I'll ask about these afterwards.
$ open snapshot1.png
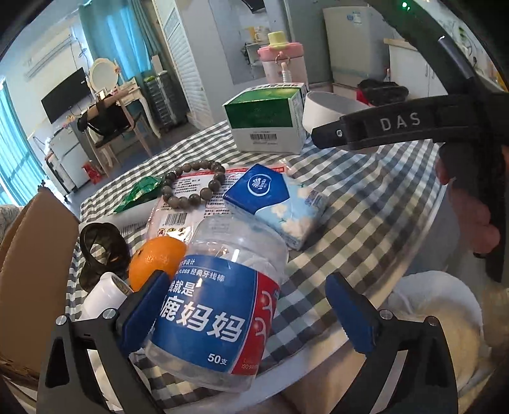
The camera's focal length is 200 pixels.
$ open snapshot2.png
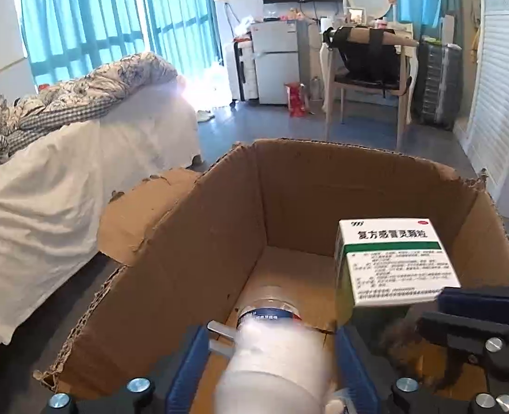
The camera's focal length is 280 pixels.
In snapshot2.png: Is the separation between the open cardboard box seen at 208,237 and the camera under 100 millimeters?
No.

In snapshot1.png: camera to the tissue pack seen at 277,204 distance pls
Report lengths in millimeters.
148

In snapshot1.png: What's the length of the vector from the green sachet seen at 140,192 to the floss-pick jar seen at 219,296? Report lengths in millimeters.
196

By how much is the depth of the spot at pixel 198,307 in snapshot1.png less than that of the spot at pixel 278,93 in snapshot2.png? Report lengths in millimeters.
2321

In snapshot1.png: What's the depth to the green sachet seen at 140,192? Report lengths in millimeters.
218

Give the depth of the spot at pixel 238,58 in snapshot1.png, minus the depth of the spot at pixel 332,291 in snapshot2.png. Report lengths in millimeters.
2089

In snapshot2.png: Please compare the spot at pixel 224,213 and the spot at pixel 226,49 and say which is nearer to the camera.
spot at pixel 224,213

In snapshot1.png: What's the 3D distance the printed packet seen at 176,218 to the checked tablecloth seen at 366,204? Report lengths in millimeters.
178

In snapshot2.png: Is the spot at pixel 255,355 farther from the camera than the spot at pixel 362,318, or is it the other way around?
spot at pixel 362,318

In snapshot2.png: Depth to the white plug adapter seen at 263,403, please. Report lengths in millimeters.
71

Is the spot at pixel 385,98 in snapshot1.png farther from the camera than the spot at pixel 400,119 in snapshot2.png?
No.

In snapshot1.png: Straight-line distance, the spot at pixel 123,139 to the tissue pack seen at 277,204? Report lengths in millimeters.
2778

